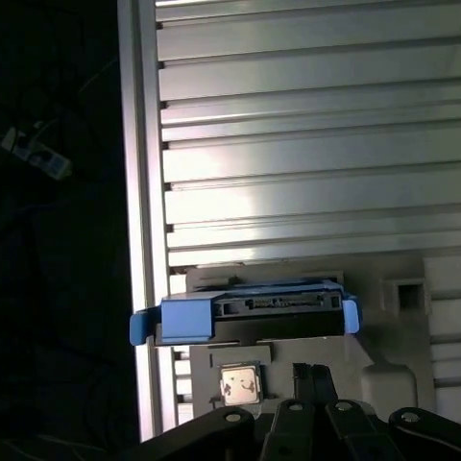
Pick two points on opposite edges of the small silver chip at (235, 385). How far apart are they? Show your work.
True size ≈ 3.3 cm
Edge pixels: (221, 387), (258, 383)
Size in the image = √((258 − 221)² + (387 − 383)²) = 37 px
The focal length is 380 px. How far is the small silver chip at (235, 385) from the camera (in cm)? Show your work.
Distance from the camera = focal length × true size / size in the image = 380 × 3.3 / 37 = 33.9 cm
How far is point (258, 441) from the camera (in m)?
0.105
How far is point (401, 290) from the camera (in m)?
0.330
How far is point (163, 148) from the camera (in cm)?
36.3
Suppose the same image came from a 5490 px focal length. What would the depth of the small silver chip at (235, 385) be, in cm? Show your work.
Distance from the camera = focal length × true size / size in the image = 5490 × 3.3 / 37 = 489.6 cm
